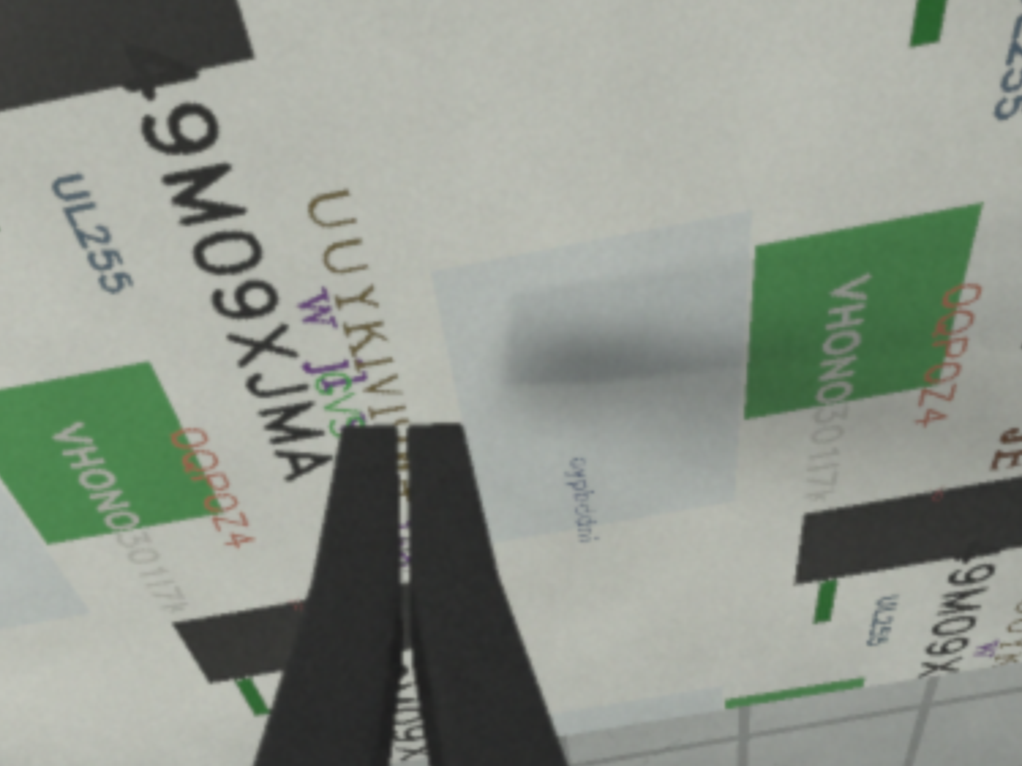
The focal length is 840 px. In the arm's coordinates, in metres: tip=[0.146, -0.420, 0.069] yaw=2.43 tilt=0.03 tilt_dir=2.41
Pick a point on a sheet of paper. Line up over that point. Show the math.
Sheet of paper: pixel (393, 140)
Spot straight below the gripper: (396, 359)
Error right in the picture ≈ 0.001 m
Error up in the picture ≈ 0.034 m
Picture right, in the arm's axes = (cos(yaw), sin(yaw)) = (cos(2.43), sin(2.43)) = (-0.757, 0.653)
Picture up, in the arm's axes = (-sin(yaw), cos(yaw)) = (-0.653, -0.757)
Move = error right * picture right + error up * picture up = 0.001 * (-0.757, 0.653) + 0.034 * (-0.653, -0.757) = (-0.023, -0.025) m
New position = tip + move = (0.146, -0.420) + (-0.023, -0.025) = (0.123, -0.445) m
Distance to move = sqrt((-0.023)^2 + (-0.025)^2) = 0.034 m
Lined up already (within 0.02 m)? 0.034 >= 0.02, so no
